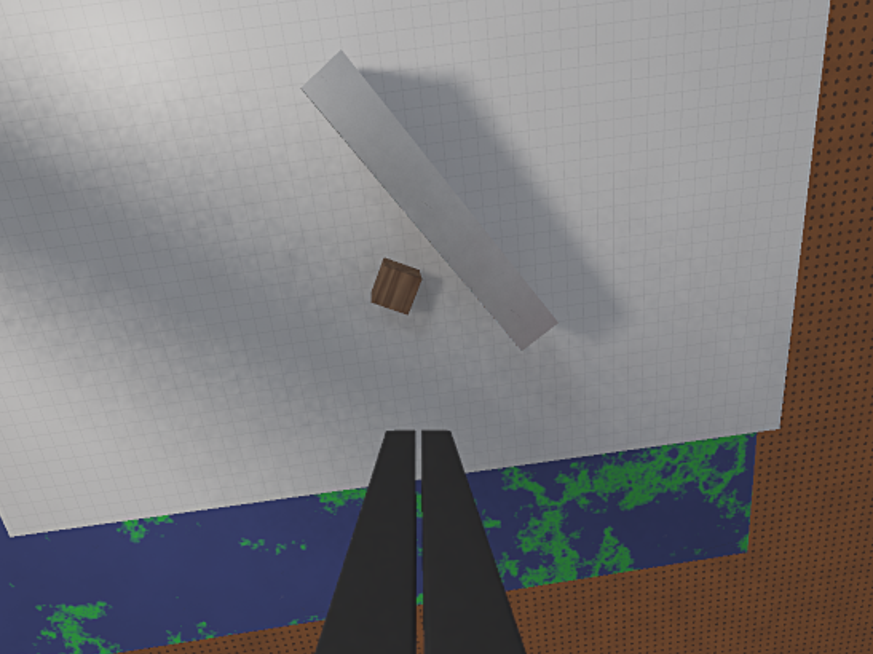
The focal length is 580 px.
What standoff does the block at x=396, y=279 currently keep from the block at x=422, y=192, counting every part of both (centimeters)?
Approximately 2.3 cm.
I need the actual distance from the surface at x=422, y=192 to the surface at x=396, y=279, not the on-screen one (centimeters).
Approximately 9.3 cm.
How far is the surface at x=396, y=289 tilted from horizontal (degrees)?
Approximately 0°.
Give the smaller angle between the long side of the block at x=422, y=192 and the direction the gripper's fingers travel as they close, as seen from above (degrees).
Approximately 51°.
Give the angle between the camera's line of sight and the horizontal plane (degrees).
Approximately 70°.
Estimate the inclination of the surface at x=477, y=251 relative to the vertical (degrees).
Approximately 90°.
